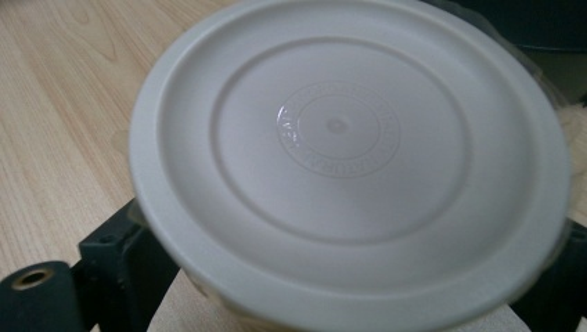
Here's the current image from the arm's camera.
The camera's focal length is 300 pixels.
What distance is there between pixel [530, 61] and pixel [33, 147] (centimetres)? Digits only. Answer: 25.2
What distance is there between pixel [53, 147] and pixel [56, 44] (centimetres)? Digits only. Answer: 8.6
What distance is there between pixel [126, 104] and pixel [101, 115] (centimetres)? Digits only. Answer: 1.4
